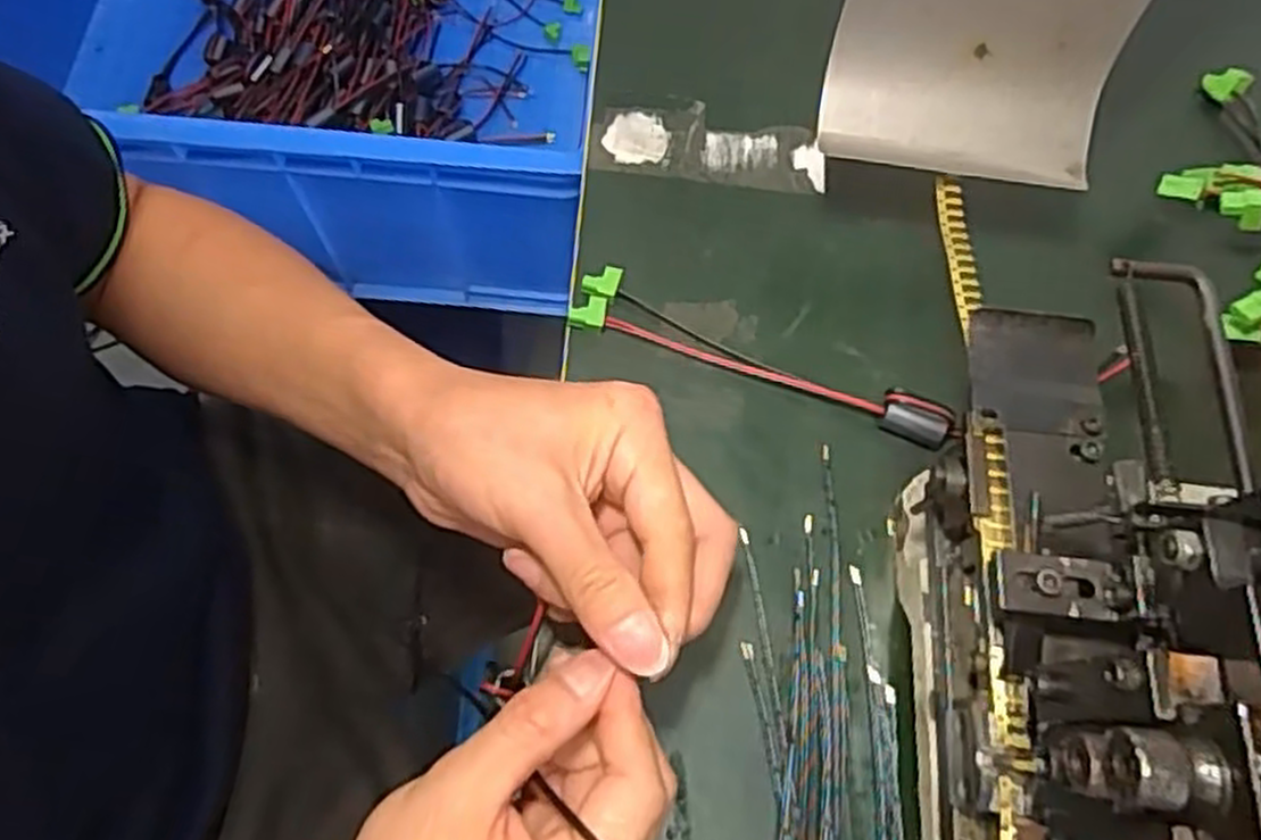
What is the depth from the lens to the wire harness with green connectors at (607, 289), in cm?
43.8
